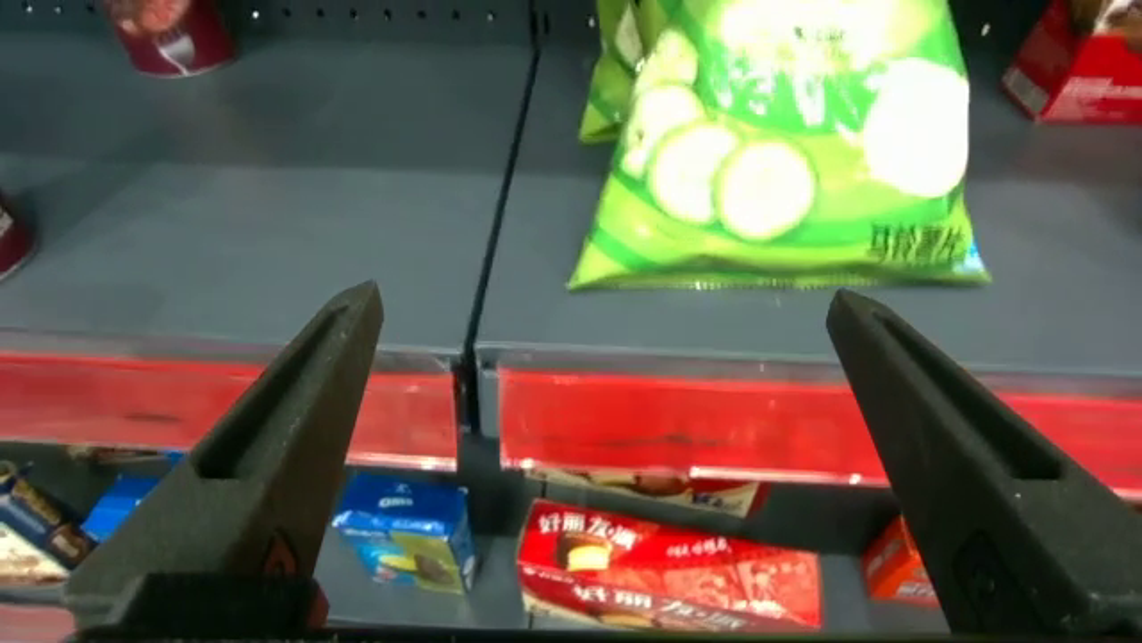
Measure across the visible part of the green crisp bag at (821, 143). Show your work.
Real span ≈ 12.2 cm
Edge pixels: (620, 143), (966, 143)
Apparent span = 966 - 620 = 346 px
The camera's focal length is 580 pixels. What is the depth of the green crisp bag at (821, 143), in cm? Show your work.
Distance = focal length · real span / apparent span = 580 · 12.2 / 346 = 20.5 cm
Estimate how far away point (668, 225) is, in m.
0.210
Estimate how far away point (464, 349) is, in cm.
21.8
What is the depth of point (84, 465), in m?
0.597
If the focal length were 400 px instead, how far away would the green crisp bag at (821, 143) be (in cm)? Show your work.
Distance = focal length · real span / apparent span = 400 · 12.2 / 346 = 14.1 cm
